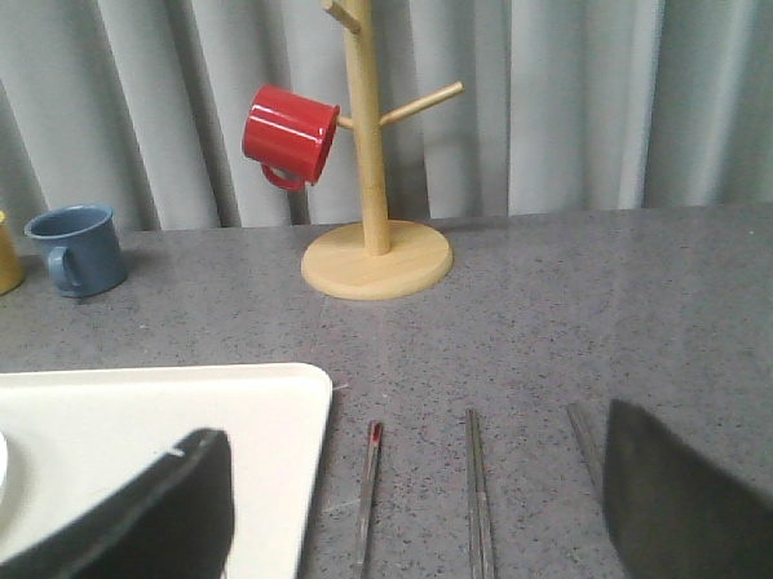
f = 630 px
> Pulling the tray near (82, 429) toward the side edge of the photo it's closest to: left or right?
left
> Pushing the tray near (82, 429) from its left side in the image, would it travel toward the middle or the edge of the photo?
the middle
